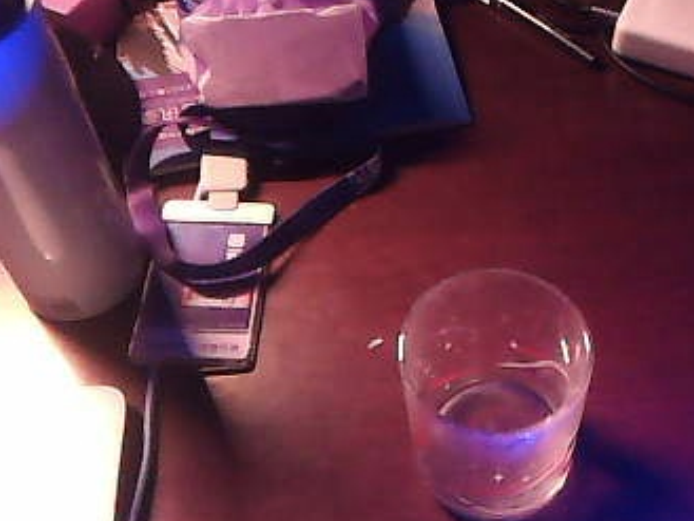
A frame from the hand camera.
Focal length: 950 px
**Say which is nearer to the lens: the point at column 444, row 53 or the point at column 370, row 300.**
The point at column 370, row 300

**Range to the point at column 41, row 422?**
Approximately 0.481 m

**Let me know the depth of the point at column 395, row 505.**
Approximately 0.446 m

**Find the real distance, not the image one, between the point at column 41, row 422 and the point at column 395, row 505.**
Approximately 0.171 m

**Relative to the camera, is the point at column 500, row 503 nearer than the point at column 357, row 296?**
Yes

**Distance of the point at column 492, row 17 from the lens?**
Approximately 0.643 m

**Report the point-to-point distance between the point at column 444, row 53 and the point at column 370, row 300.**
Approximately 0.192 m

